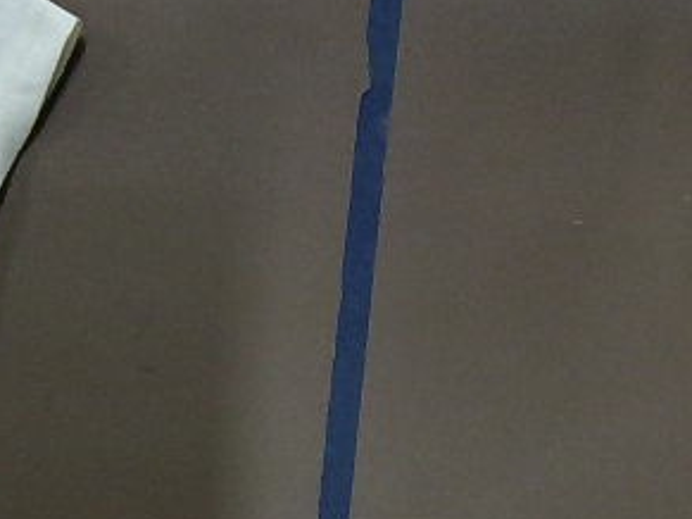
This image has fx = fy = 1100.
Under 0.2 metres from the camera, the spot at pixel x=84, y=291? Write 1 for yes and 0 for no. 0
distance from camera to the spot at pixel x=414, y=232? Approx. 0.341 metres
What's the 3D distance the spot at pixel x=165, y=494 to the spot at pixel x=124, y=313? Approx. 0.058 metres
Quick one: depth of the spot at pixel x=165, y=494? Approx. 0.352 metres
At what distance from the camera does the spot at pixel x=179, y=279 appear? Approx. 0.346 metres
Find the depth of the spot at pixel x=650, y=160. Approx. 0.336 metres
